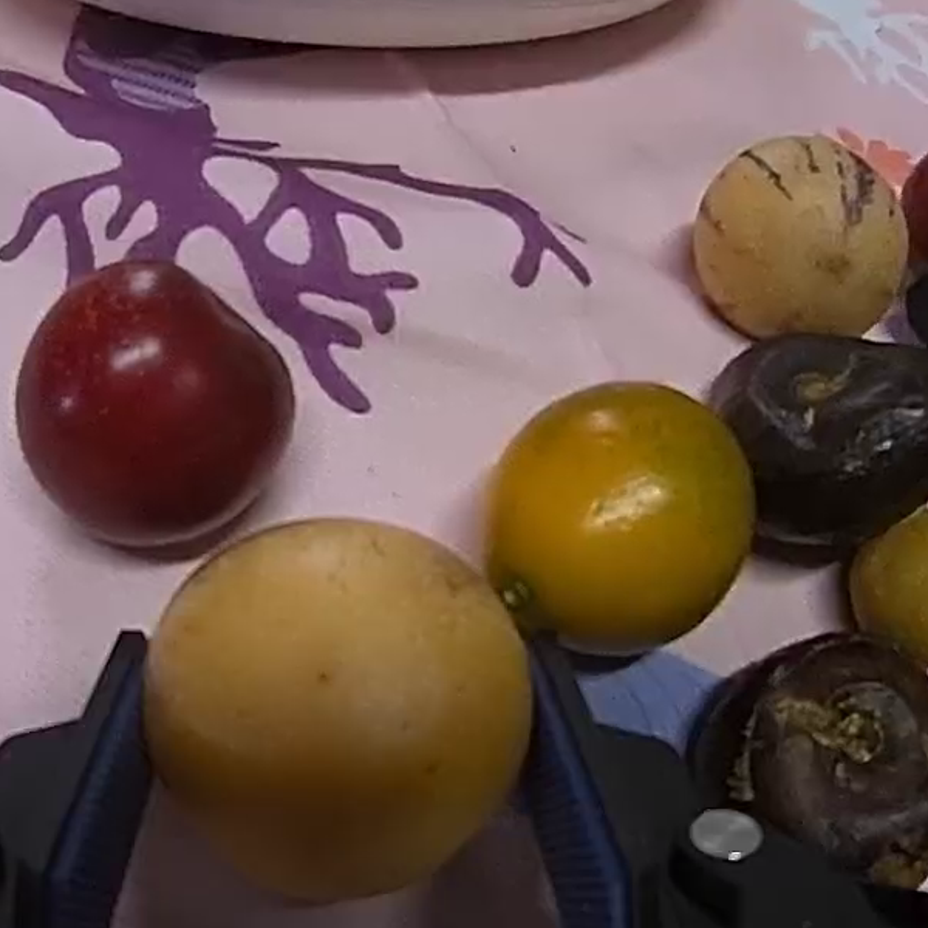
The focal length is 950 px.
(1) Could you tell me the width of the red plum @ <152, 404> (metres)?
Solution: That'd be about 0.039 m.
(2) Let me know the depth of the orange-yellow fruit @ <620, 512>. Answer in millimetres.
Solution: 116 mm.
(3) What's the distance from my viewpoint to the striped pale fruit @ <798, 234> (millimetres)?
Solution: Somewhere near 151 mm.
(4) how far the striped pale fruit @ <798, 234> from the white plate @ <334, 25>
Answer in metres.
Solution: Around 0.106 m.
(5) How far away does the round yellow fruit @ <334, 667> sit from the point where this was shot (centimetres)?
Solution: Estimated at 9.5 cm.
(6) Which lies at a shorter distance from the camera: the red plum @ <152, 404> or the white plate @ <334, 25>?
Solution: The red plum is nearer the lens.
